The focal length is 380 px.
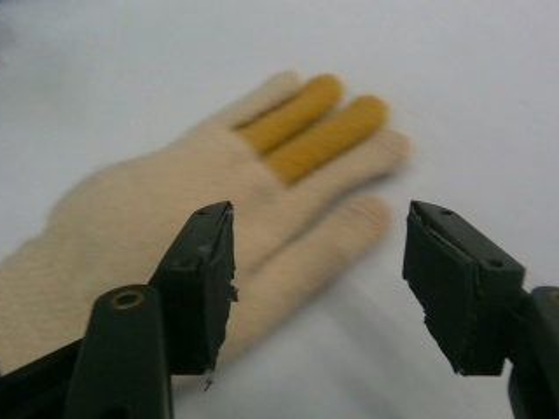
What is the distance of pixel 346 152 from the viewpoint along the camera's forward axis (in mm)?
169

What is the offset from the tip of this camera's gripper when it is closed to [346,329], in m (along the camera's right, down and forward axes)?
(0.014, 0.038, 0.029)

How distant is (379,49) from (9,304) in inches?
8.29

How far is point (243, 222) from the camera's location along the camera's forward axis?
151 millimetres

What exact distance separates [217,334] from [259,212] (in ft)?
0.26

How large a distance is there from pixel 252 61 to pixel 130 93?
0.07 metres

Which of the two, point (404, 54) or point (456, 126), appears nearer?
point (456, 126)

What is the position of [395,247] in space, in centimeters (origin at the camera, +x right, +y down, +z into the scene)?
(4.8, 1.5, 15.5)

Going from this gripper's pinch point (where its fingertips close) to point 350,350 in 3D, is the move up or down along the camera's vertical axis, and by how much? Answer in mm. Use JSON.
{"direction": "down", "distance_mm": 45}

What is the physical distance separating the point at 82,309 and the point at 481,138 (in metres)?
0.18

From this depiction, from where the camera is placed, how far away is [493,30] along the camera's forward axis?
0.21 m

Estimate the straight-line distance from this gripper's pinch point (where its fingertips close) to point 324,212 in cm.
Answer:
4.8

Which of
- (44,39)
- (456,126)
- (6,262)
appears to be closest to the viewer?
(6,262)

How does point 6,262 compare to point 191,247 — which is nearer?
point 191,247

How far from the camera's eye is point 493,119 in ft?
0.60

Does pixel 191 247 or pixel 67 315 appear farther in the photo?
pixel 67 315

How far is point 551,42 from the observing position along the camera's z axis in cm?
20.4

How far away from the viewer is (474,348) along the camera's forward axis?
0.07 m

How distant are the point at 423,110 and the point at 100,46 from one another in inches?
7.44

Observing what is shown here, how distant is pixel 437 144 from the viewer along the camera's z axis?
17.8cm

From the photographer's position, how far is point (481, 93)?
0.624 feet

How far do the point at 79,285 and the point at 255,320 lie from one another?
0.216 feet

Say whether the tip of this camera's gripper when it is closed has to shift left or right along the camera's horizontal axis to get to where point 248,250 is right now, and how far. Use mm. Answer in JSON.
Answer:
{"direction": "left", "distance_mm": 23}

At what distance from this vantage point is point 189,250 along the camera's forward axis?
76mm

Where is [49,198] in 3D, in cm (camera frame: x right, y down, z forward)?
(-10.8, -0.5, 18.0)

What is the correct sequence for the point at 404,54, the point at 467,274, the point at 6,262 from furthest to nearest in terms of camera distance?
the point at 404,54, the point at 6,262, the point at 467,274

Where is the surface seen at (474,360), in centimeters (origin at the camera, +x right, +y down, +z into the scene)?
(3.8, 2.9, 7.2)
